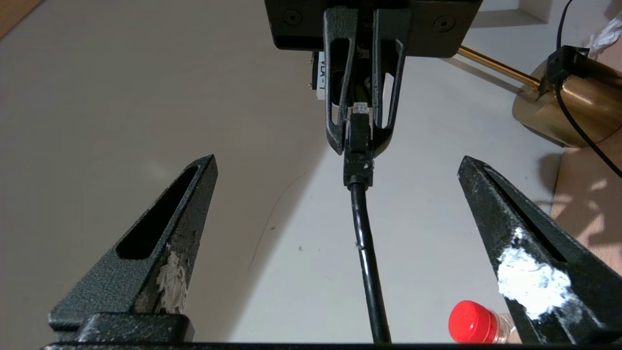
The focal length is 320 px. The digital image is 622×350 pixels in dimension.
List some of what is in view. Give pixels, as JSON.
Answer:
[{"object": "black cable", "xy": [366, 253]}]

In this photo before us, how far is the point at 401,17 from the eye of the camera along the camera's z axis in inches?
6.54

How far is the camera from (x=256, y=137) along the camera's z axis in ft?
1.50

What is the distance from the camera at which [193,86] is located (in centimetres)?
47.0

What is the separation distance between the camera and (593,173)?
0.49 metres

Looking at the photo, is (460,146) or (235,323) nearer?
(235,323)

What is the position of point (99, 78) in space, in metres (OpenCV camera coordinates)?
(-0.307, -0.143, 0.452)

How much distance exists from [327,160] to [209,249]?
20.2 centimetres

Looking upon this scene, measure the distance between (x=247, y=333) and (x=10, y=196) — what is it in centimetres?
33.6

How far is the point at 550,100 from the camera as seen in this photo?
1.530 ft

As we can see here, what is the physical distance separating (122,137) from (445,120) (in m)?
0.49

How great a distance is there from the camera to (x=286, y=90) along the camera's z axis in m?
0.49

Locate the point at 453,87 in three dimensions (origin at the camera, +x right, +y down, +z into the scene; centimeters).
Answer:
(24.5, -15.6, 54.5)

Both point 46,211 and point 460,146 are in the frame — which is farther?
point 460,146

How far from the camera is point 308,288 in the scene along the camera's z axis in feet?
1.33

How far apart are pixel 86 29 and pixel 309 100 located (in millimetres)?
355

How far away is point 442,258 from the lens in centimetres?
45.1
